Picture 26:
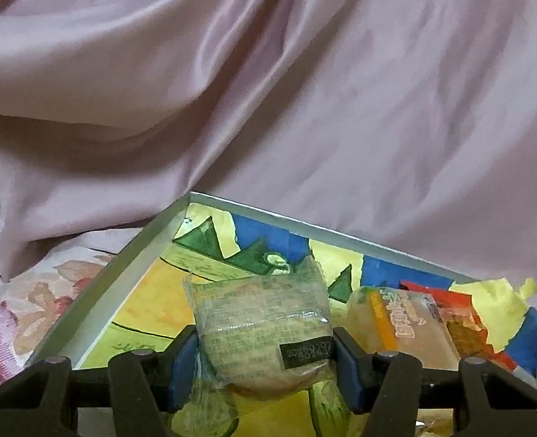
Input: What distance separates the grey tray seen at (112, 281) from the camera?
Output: 22.7 cm.
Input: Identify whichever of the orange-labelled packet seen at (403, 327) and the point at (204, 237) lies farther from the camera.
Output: The point at (204, 237).
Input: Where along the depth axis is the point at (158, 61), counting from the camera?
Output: 26.6 cm.
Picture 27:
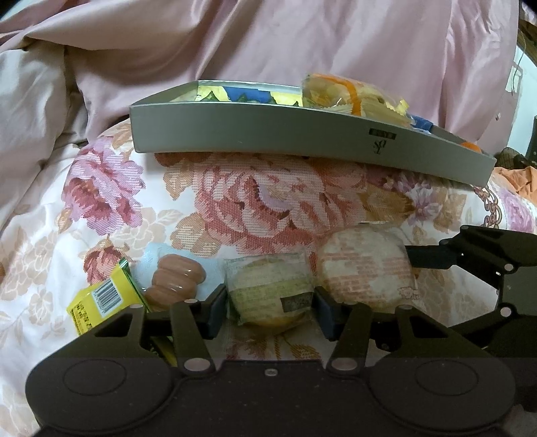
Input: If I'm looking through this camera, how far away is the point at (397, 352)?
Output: 6.0 cm.
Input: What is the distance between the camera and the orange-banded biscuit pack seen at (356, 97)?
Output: 16.2 cm.
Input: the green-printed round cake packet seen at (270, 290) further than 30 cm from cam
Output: Nope.
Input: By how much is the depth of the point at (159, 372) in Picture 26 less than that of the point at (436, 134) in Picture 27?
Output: 18.0 cm.
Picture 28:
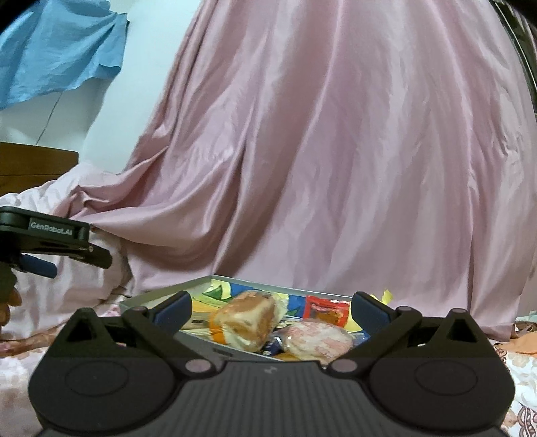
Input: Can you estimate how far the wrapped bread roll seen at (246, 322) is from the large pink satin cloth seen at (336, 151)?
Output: 43.8 cm.
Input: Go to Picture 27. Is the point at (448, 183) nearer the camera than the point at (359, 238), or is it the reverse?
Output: The point at (359, 238).
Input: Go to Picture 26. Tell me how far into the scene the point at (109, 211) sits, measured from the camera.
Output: 32.6 cm.
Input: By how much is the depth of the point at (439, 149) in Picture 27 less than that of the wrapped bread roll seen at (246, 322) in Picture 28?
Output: 8.0 cm.
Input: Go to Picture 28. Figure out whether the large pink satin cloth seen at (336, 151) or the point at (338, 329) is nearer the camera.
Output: The point at (338, 329).
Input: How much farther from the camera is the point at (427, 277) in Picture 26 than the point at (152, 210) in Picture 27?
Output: 16.7 cm.
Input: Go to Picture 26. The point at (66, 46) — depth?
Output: 20.8 cm.
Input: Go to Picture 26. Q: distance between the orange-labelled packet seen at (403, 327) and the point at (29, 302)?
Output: 22.2 cm.
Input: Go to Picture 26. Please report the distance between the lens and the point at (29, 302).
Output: 21.6 cm.
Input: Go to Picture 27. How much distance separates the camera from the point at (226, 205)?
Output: 20.2 cm.
